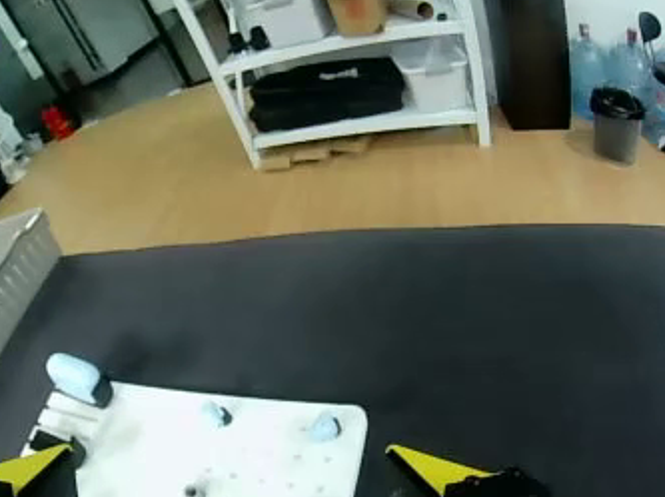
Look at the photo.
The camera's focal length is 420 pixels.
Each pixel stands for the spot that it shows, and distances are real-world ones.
the spot at (36, 202) to the spot at (100, 48) straight line: 6 ft
the spot at (90, 104) range from camera: 13 ft
camera-nearest of the spot at (70, 82) and the spot at (432, 336): the spot at (432, 336)
